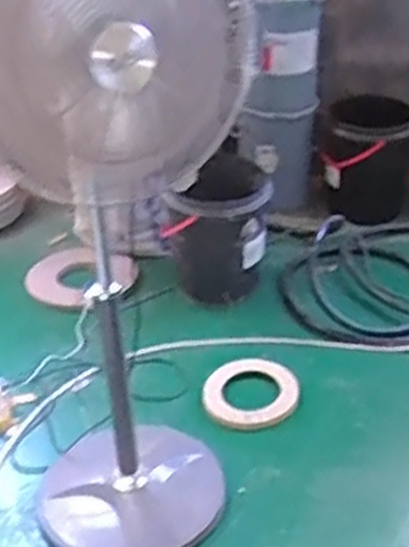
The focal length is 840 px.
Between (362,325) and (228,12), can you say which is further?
(362,325)

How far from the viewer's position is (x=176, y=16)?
5.315 feet

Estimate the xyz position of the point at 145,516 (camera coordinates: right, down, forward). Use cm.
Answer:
(-13.9, 56.7, 196.0)

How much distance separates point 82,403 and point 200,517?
64.5 centimetres

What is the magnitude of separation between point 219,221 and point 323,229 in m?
0.44

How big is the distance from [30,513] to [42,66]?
44.77 inches

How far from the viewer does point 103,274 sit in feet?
5.79

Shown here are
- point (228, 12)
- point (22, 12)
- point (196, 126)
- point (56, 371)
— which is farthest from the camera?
point (56, 371)

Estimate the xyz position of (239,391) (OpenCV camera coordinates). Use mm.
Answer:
(101, 341, 2416)

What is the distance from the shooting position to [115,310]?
1794mm

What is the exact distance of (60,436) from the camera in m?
2.30

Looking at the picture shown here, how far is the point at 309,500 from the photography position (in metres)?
2.05

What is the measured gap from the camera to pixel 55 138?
144.8 centimetres

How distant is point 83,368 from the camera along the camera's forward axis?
2.61 metres

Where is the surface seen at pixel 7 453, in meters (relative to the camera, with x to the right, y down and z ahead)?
(-0.520, 0.478, 2.261)

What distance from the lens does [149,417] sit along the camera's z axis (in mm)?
2233

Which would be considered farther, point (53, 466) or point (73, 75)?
point (53, 466)

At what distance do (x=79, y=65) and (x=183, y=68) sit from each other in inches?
14.63

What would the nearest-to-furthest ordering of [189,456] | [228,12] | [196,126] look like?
1. [228,12]
2. [196,126]
3. [189,456]

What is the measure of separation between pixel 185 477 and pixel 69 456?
35.4 centimetres

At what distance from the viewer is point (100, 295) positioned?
175.8 centimetres

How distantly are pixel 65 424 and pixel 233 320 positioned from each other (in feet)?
2.52

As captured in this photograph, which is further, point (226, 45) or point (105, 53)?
point (226, 45)
